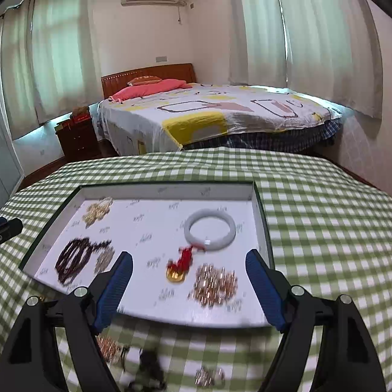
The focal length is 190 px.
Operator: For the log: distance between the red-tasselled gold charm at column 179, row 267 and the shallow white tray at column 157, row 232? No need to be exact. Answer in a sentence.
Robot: distance from the red-tasselled gold charm at column 179, row 267 to the shallow white tray at column 157, row 232 is roughly 74 mm
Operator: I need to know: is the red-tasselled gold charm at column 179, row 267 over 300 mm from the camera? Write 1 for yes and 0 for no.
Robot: 0
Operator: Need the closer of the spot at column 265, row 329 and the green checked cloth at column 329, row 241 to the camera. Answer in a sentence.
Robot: Between the spot at column 265, row 329 and the green checked cloth at column 329, row 241, the one more in the foreground is the spot at column 265, row 329.
